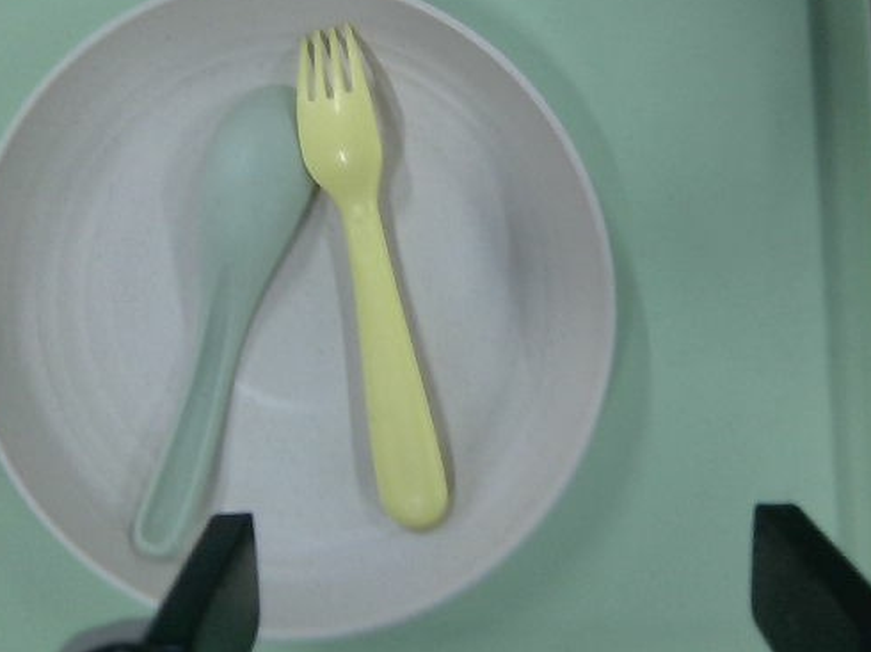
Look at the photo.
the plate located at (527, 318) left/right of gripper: right
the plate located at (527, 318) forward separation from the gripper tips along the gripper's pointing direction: 0.114 m
